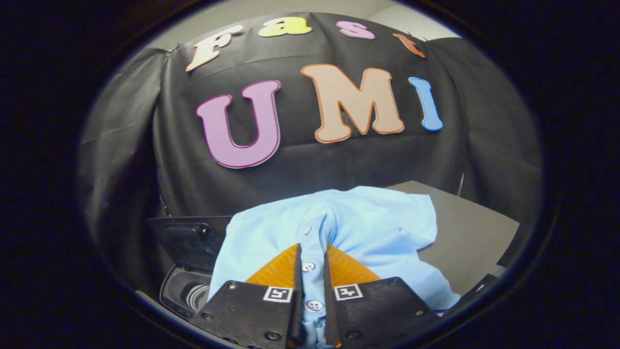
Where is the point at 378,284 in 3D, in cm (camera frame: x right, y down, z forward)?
(3.5, 6.5, 6.3)

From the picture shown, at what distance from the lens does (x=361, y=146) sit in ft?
1.587

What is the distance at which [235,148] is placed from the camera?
449 millimetres

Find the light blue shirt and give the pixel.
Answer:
(368, 218)

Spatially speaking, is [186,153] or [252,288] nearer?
[252,288]

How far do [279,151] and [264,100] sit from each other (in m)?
0.190

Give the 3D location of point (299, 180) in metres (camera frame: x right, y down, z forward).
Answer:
(-0.044, -0.003, 0.504)

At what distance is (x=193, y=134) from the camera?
41.3cm

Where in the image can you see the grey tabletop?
(474, 232)

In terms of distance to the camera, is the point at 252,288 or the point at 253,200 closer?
the point at 252,288

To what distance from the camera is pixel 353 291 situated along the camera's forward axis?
61 millimetres

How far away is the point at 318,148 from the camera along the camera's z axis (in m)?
0.475

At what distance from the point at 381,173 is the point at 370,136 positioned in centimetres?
15.2

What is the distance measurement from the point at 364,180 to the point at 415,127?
0.313 metres

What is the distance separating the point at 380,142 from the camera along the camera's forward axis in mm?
485

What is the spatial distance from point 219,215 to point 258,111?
44.3cm

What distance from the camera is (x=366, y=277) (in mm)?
80

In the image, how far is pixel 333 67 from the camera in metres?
0.381

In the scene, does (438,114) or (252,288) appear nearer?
(252,288)
